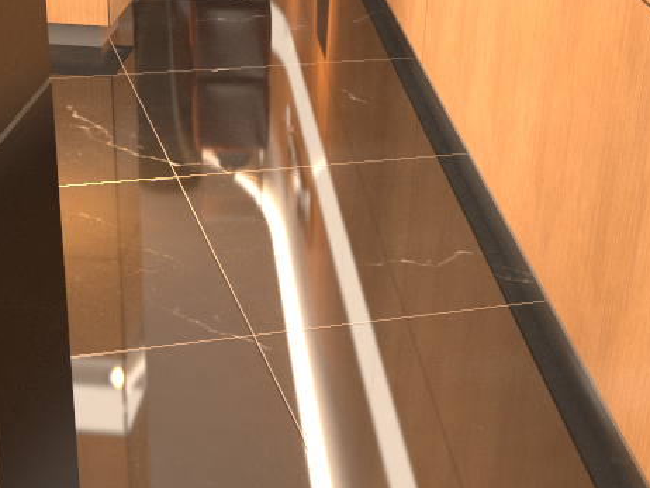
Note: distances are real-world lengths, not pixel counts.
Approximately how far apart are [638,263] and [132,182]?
1.87 metres

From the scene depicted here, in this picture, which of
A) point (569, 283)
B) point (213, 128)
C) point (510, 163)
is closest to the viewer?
point (569, 283)

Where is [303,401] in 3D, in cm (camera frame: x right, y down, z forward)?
(-5, 36, 282)

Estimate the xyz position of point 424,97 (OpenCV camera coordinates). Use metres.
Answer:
(0.37, -0.54, 4.67)

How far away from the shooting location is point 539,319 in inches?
126

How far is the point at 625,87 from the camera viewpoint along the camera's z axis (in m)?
2.55

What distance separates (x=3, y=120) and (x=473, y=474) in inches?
52.7

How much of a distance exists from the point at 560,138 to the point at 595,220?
0.32m

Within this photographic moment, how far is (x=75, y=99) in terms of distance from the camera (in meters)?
4.51

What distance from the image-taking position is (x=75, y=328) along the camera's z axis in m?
3.07

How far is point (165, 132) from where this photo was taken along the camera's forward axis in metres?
4.25

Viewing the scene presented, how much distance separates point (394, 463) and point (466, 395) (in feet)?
1.06

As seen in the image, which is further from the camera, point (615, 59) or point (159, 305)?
point (159, 305)

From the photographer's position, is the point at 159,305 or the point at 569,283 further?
the point at 159,305

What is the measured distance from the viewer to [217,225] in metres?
3.62

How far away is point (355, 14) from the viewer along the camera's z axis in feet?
18.4

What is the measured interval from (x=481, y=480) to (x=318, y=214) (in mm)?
1324

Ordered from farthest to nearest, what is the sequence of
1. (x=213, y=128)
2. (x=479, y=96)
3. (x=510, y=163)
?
(x=213, y=128) → (x=479, y=96) → (x=510, y=163)

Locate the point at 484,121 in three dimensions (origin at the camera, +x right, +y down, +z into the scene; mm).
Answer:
(475, -363, 3727)

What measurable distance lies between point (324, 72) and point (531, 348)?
6.90ft

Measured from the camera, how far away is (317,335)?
3.08 m

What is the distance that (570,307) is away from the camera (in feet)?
9.55

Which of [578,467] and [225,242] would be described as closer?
[578,467]
